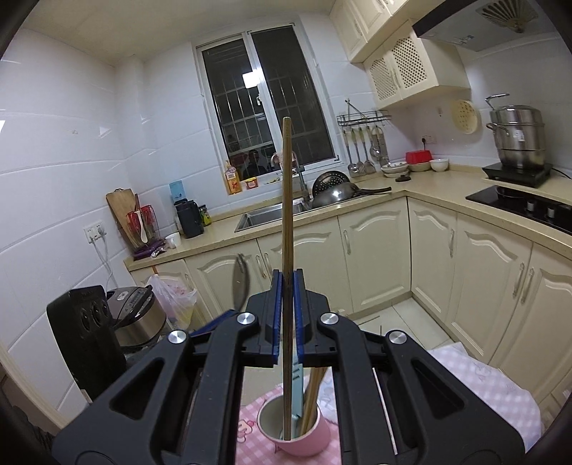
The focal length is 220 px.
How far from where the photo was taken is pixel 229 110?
1.548 metres

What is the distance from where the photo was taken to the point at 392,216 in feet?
3.743

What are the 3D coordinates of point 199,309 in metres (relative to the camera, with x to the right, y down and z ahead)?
(-0.542, 0.542, 1.197)

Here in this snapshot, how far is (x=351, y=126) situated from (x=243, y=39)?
119.4cm

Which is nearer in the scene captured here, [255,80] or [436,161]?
[436,161]

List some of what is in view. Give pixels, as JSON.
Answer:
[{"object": "thin round wooden chopstick", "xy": [286, 229]}, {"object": "pink cup", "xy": [296, 431]}, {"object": "pink checked cloth", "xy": [250, 446]}]

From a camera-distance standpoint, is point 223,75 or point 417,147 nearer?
point 223,75

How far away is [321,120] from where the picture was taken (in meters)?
1.630

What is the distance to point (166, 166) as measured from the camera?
1481 mm

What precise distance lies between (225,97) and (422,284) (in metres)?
1.947

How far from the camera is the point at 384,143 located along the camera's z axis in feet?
5.209

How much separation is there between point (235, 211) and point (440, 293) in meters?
1.487

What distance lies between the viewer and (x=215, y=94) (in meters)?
1.500

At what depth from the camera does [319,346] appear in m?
0.066

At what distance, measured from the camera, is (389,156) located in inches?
64.03

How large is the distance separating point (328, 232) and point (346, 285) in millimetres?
366

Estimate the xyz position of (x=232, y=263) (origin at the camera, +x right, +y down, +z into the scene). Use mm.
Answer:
(-297, 227, 1134)

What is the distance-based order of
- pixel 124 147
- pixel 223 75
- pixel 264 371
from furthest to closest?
pixel 223 75, pixel 124 147, pixel 264 371
